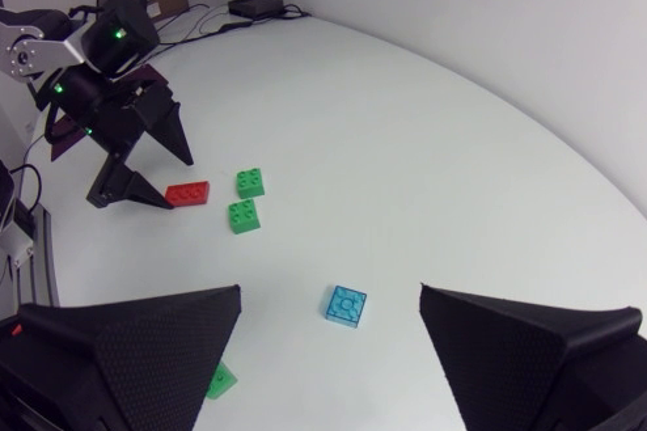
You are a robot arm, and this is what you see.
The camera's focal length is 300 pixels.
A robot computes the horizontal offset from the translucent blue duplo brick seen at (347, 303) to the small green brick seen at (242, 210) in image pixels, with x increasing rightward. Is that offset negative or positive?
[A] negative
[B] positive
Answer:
A
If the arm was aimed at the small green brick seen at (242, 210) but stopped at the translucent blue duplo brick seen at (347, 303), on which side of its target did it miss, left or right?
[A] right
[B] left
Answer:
A
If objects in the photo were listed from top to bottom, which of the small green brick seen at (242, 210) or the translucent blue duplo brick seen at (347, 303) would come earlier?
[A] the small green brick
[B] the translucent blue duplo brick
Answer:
A
